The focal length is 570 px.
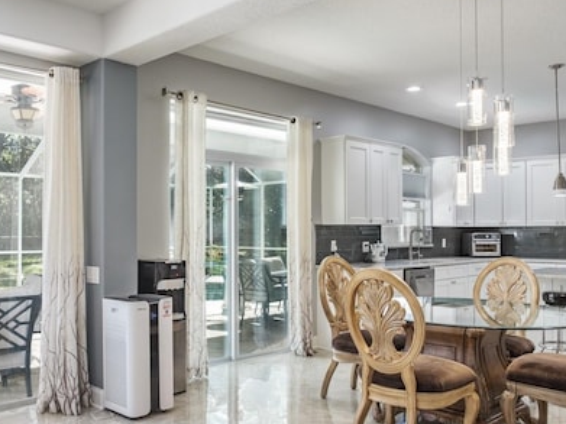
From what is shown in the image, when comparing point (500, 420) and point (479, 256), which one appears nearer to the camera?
point (500, 420)

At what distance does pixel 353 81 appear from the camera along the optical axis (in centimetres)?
616

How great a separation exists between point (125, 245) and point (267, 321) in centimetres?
230

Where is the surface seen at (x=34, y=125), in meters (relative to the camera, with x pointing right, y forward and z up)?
(-1.88, 4.17, 0.66)

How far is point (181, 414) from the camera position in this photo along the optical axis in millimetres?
3976

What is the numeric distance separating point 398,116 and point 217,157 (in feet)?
10.6

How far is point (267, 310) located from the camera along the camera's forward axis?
6.11m

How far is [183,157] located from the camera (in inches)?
193

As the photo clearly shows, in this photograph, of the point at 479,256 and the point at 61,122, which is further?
the point at 479,256

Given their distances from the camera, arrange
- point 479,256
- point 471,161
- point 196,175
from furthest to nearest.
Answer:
1. point 479,256
2. point 196,175
3. point 471,161

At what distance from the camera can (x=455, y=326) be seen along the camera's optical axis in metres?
3.44

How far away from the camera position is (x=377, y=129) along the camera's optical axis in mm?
7429

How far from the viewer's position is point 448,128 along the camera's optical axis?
8907 mm

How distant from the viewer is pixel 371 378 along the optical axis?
3459 millimetres

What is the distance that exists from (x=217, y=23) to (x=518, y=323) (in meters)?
2.55

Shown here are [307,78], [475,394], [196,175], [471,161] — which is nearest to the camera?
[475,394]

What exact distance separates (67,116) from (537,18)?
3.50 metres

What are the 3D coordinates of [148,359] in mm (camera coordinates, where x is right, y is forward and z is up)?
(-938, 3901, -1029)

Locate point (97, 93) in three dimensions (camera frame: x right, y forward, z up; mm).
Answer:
(-1387, 4186, 891)

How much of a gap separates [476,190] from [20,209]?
326 cm

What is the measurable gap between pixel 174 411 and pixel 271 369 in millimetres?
1488

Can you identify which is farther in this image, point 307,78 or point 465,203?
point 307,78

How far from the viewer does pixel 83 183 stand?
4253 mm
